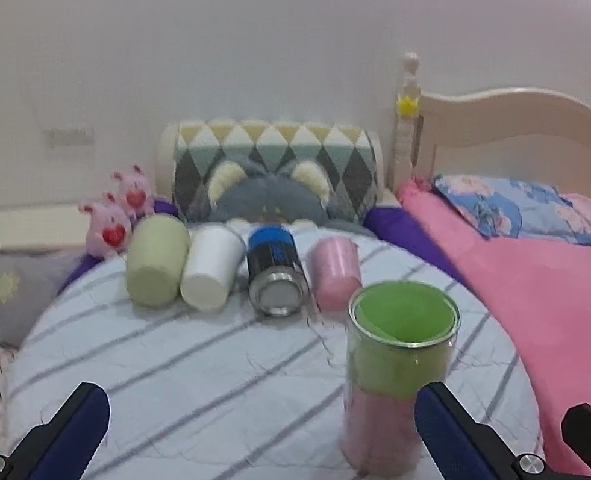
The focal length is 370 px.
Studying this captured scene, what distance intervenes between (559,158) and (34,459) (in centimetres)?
186.6

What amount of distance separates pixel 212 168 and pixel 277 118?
0.33 m

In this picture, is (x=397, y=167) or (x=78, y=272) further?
(x=397, y=167)

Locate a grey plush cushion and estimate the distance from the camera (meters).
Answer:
(267, 190), 1.047 meters

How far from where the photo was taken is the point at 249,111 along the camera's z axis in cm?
126.8

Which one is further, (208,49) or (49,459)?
(208,49)

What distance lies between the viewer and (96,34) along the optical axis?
1.07 metres

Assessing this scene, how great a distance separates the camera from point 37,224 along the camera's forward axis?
1.19 metres

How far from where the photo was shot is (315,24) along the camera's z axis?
1.14 m

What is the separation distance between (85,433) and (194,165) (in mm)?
1124

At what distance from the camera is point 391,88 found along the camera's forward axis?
1253 mm

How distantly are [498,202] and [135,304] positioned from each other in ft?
3.84

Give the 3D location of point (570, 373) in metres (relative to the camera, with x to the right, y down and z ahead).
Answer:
(0.524, 0.227, 0.519)

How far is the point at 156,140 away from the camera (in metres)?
1.29

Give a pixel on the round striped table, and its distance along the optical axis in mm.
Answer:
(206, 424), 258 mm

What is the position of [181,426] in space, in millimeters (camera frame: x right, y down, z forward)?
(-88, 144, 253)

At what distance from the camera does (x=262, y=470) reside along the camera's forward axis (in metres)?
0.23

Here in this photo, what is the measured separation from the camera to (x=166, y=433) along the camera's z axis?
244 millimetres
